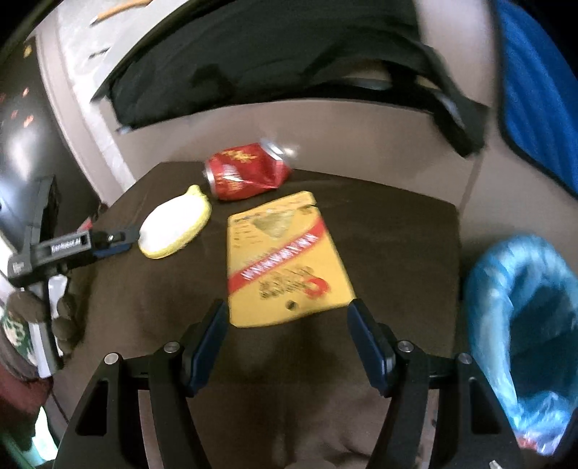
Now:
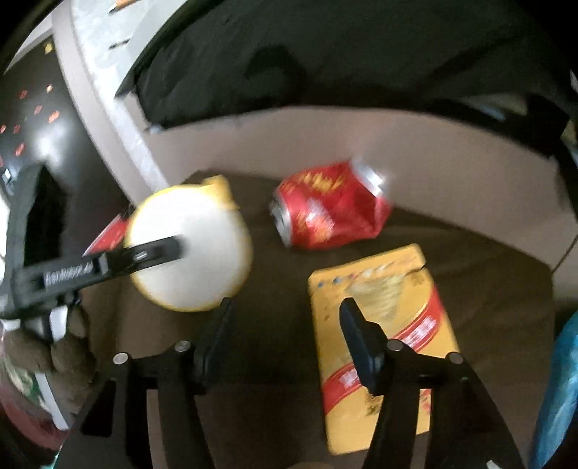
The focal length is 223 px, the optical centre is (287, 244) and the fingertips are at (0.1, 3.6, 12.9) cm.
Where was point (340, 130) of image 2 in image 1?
[257, 118]
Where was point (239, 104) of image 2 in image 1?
[189, 107]
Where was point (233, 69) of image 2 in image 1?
[183, 83]
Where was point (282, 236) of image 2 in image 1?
[212, 195]
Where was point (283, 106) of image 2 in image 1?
[219, 106]
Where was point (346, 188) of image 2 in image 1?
[257, 158]
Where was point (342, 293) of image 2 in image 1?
[249, 224]
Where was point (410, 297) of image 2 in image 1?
[298, 223]
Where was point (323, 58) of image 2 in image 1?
[240, 71]
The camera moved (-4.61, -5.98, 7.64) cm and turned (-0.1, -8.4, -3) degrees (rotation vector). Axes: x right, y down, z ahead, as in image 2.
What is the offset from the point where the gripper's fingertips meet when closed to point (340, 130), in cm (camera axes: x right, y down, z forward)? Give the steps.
Same point in image 1: (257, 118)
Lens distortion: too large to triangulate
Depth by eye: about 19.4 cm
Right of the camera: about 5.2 cm
Down from the camera: about -11.3 cm
Offset = (right, down, depth) - fingertips = (5.2, -11.3, 19.4) - (0.1, 3.6, 12.9) = (5.1, -14.9, 6.5) cm
Would closing now pinch that exact spot? no
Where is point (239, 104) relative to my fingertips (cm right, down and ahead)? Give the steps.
Same point in image 1: (189, 107)
Lens distortion: too large to triangulate
Depth by eye: about 22.1 cm
Right of the camera: about -5.7 cm
Down from the camera: about -16.6 cm
Offset = (right, down, depth) - fingertips = (-5.7, -16.6, 22.1) - (0.1, 3.6, 12.9) = (-5.8, -20.2, 9.2) cm
Would closing now pinch that exact spot? no
